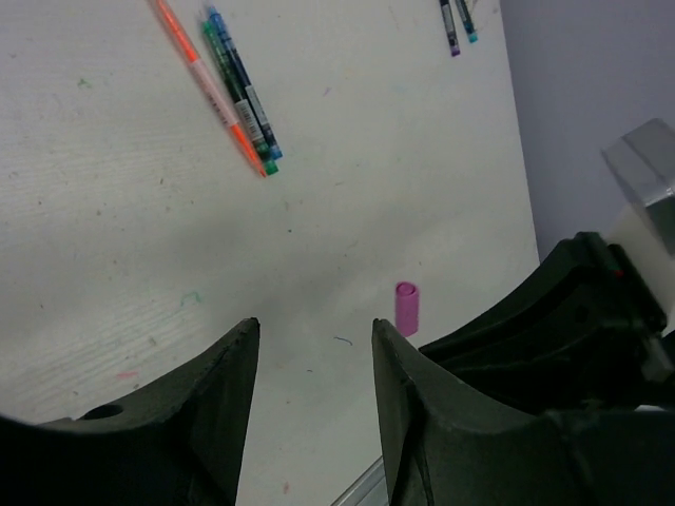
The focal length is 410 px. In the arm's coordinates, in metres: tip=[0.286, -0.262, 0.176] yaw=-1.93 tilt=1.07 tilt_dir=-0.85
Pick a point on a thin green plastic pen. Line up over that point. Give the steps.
Thin green plastic pen: pixel (243, 104)
Where the gripper would land: (164, 300)
Error right in the image ≈ 0.049 m
Error up in the image ≈ 0.143 m
Image right, in the arm's axes = (cos(yaw), sin(yaw)) = (cos(-1.93), sin(-1.93)) = (-0.352, -0.936)
Image up, in the arm's axes = (-sin(yaw), cos(yaw)) = (0.936, -0.352)
Move = error right * image right + error up * image up = 0.049 * (-0.352, -0.936) + 0.143 * (0.936, -0.352) = (0.117, -0.096) m
New position = tip + move = (0.286, -0.262) + (0.117, -0.096) = (0.403, -0.358) m
Length of the move = sqrt(0.117^2 + (-0.096)^2) = 0.151 m
Lined up before the move (within 0.02 m)? 0.151 >= 0.02, so no
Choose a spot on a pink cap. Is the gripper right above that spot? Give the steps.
Pink cap: pixel (406, 290)
Where the gripper would land: (164, 300)
Error right in the image ≈ 0.062 m
Error up in the image ≈ 0.011 m
Image right, in the arm's axes = (cos(yaw), sin(yaw)) = (cos(-1.93), sin(-1.93)) = (-0.352, -0.936)
Image up, in the arm's axes = (-sin(yaw), cos(yaw)) = (0.936, -0.352)
Move = error right * image right + error up * image up = 0.062 * (-0.352, -0.936) + 0.011 * (0.936, -0.352) = (-0.012, -0.062) m
New position = tip + move = (0.286, -0.262) + (-0.012, -0.062) = (0.274, -0.324) m
Length of the move = sqrt((-0.012)^2 + (-0.062)^2) = 0.063 m
Lined up (within 0.02 m)? 0.063 >= 0.02, so no
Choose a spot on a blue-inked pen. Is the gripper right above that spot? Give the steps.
Blue-inked pen: pixel (233, 55)
Where the gripper would land: (164, 300)
Error right in the image ≈ 0.039 m
Error up in the image ≈ 0.177 m
Image right, in the arm's axes = (cos(yaw), sin(yaw)) = (cos(-1.93), sin(-1.93)) = (-0.352, -0.936)
Image up, in the arm's axes = (-sin(yaw), cos(yaw)) = (0.936, -0.352)
Move = error right * image right + error up * image up = 0.039 * (-0.352, -0.936) + 0.177 * (0.936, -0.352) = (0.152, -0.099) m
New position = tip + move = (0.286, -0.262) + (0.152, -0.099) = (0.438, -0.361) m
Length of the move = sqrt(0.152^2 + (-0.099)^2) = 0.181 m
Lined up (within 0.02 m)? 0.181 >= 0.02, so no
